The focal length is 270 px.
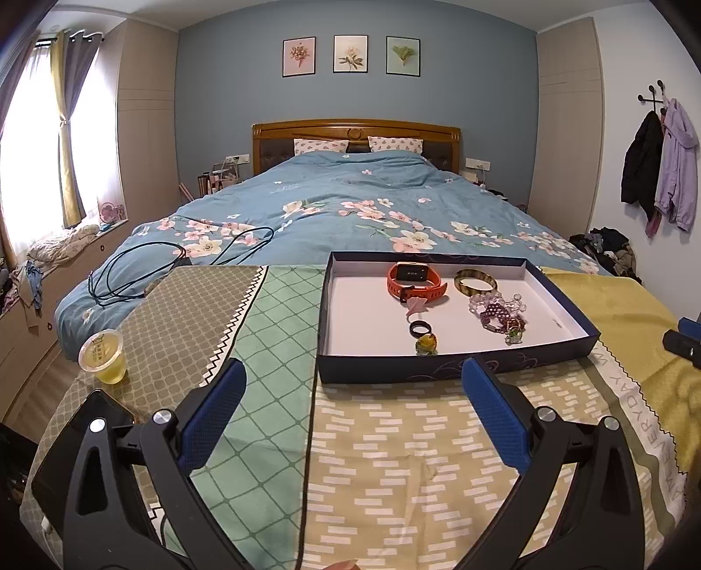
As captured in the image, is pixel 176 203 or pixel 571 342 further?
pixel 176 203

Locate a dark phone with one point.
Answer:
(64, 454)

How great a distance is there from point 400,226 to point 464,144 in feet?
6.38

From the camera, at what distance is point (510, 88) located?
5.605ft

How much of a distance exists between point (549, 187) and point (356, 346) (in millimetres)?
2592

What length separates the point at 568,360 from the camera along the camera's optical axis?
0.682ft

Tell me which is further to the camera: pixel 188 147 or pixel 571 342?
pixel 188 147

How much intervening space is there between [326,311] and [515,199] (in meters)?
2.74

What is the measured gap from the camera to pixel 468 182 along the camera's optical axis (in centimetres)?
161.9

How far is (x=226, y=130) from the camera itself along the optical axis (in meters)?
2.04

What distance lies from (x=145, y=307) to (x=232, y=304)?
0.13m

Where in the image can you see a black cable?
[175,258]

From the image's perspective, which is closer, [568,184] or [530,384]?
[530,384]

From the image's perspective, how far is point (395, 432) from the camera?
0.541 ft

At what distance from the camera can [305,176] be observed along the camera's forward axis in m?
1.49

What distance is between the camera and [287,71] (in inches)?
69.91

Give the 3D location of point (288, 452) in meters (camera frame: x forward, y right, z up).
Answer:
(0.147, -0.043, -0.111)

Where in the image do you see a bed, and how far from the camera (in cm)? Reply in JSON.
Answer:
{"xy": [351, 206], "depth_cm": 80.6}

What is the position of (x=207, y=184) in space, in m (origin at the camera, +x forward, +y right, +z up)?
(2.032, -1.292, 0.871)

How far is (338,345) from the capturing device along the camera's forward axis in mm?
242
